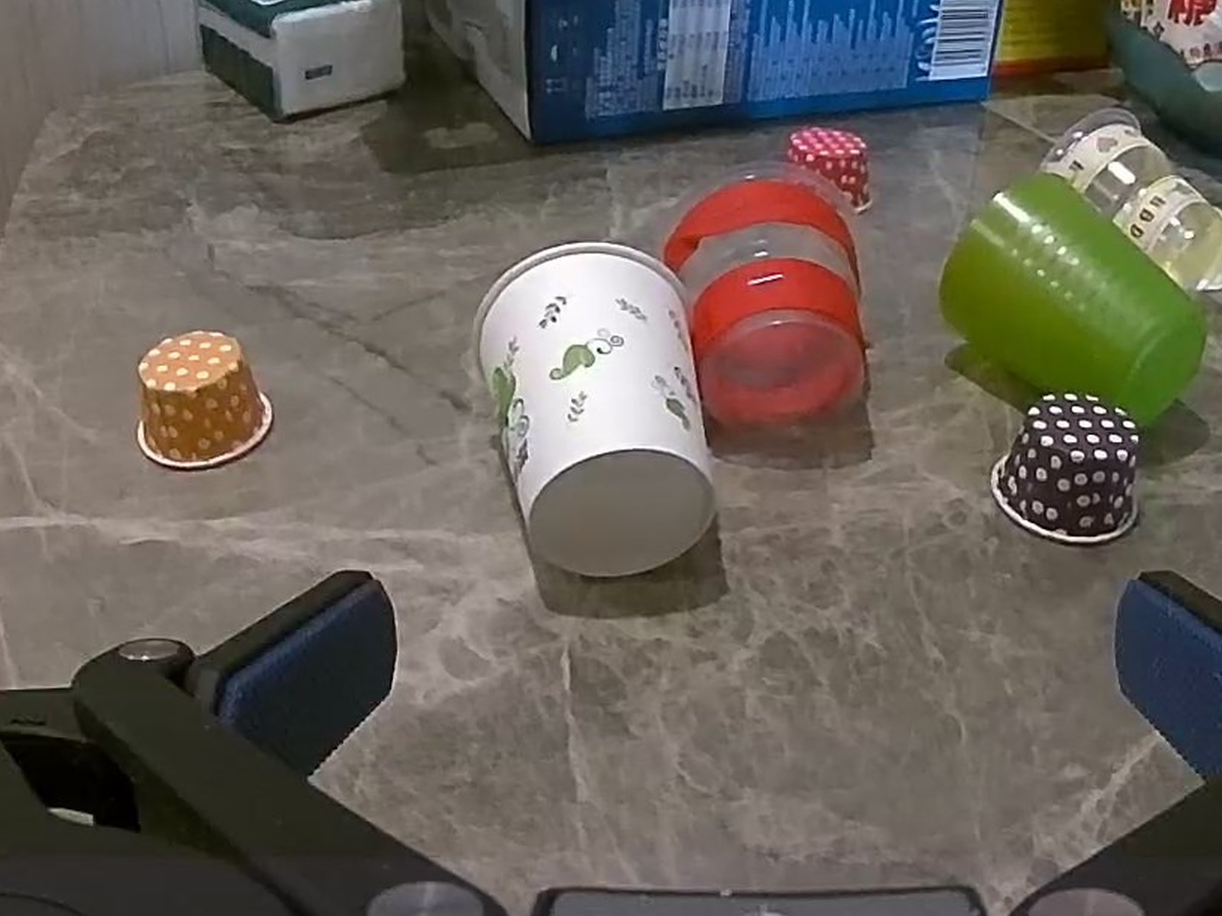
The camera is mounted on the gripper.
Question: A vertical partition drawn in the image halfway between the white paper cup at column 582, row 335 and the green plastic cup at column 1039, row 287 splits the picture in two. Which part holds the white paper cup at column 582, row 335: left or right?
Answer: Left

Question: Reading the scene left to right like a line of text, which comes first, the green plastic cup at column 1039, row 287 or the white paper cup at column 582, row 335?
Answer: The white paper cup

